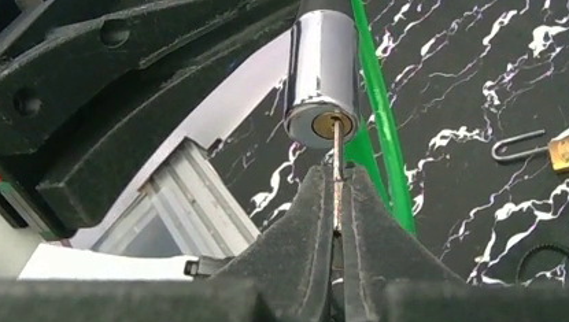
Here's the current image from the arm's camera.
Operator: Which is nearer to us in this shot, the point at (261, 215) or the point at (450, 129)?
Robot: That's the point at (450, 129).
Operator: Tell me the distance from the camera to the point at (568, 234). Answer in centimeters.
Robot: Somewhere near 49.0 centimetres.
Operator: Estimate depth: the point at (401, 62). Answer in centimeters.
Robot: Roughly 67.8 centimetres from the viewpoint.
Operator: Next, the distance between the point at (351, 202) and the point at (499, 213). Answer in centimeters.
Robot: Approximately 45.6 centimetres.
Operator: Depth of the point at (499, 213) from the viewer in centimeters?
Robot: Somewhere near 53.2 centimetres.
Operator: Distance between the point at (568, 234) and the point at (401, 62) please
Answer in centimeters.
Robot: I'd say 28.0 centimetres.
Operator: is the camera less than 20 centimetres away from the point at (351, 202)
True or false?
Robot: true
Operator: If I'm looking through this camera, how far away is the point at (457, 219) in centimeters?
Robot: I'd say 55.4 centimetres.
